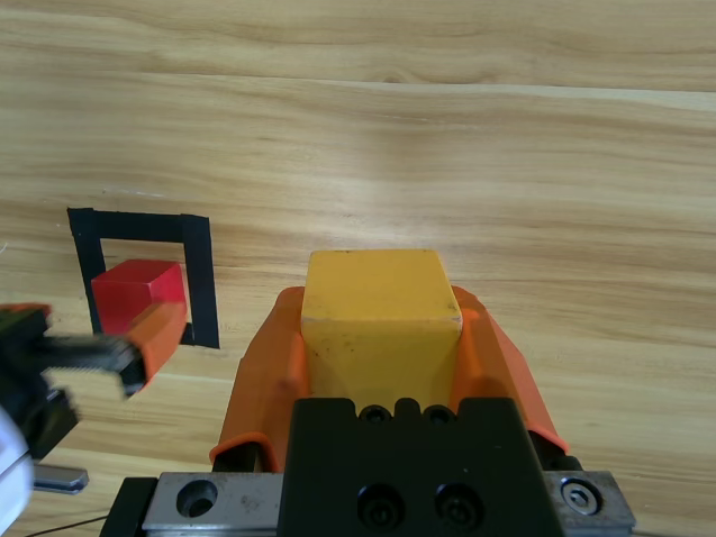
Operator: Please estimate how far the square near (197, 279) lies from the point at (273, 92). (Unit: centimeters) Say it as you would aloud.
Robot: fourteen centimetres
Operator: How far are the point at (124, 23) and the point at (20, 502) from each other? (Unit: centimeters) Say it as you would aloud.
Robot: twenty-five centimetres
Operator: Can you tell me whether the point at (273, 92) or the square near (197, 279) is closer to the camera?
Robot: the point at (273, 92)
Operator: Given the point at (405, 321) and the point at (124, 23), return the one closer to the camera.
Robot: the point at (405, 321)
